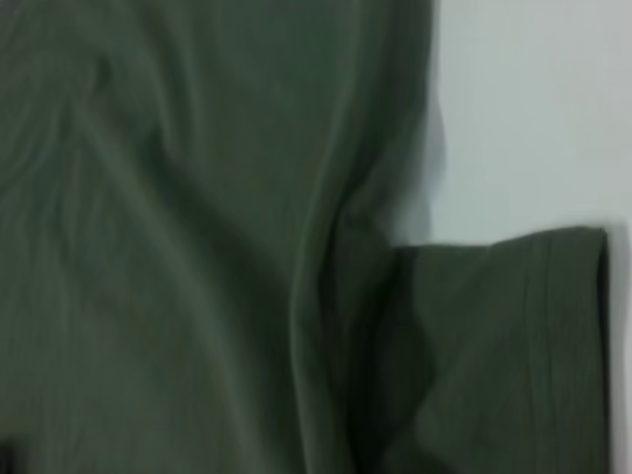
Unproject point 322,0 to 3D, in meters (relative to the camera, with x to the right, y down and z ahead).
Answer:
(0.003, -0.105, 0.375)

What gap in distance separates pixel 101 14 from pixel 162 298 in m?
0.258

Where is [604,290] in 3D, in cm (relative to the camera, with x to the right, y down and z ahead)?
(7.7, 1.4, 23.4)

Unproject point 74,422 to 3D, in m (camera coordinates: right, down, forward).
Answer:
(-0.109, 0.084, 0.380)

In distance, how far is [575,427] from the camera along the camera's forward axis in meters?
0.222

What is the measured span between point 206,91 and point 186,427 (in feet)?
0.561

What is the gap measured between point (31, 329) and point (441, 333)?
265 mm

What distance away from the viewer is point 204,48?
434 mm

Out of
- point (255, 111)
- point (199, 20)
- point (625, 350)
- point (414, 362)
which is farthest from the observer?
point (199, 20)

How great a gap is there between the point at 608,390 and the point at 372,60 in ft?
0.506

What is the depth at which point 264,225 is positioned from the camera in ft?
1.110

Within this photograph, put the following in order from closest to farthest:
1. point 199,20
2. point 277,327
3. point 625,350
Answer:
point 625,350 → point 277,327 → point 199,20

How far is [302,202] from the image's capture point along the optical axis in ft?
1.076

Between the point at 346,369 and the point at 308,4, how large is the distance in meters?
0.186

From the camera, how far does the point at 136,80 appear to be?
1.551 ft

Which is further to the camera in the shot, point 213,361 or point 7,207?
point 7,207

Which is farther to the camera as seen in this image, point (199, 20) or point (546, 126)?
point (199, 20)

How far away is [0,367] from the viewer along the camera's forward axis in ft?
1.484

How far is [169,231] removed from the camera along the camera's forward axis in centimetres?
37.9

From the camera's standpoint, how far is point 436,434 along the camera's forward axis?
0.244m

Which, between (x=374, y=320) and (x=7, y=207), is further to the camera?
(x=7, y=207)

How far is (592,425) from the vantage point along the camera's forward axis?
8.65 inches

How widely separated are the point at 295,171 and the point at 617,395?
6.30 inches
